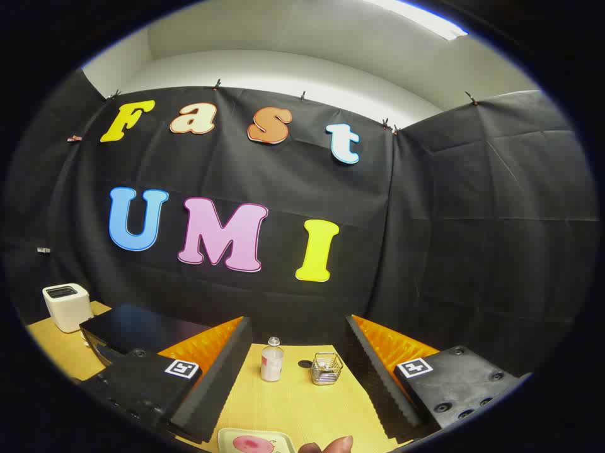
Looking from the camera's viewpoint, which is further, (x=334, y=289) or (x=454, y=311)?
(x=334, y=289)

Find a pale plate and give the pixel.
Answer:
(258, 441)

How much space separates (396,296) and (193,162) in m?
1.19

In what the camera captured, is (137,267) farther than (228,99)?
No

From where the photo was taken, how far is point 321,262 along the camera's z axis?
0.90 meters

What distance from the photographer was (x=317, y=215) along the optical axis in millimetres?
914

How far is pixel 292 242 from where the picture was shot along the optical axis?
87.4 centimetres

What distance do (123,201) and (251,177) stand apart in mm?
636

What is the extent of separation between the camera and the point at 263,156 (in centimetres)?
86.8

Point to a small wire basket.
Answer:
(326, 368)

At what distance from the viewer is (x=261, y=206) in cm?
85.2

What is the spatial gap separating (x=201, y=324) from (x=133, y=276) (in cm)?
39.9

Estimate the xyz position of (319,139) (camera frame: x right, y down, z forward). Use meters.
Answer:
(0.084, -0.494, 0.941)

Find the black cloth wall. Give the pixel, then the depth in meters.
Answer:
(455, 239), 0.680 meters

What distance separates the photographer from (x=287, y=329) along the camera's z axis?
831mm

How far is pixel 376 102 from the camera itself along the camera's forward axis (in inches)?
43.15

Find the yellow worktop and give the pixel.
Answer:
(292,396)

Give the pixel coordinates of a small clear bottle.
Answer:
(271, 360)

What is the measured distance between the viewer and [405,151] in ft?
3.29

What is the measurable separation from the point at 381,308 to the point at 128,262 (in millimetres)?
1234

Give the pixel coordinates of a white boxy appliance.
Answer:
(67, 306)

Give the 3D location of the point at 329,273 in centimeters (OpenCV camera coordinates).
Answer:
(12.5, 24.3, 90.8)
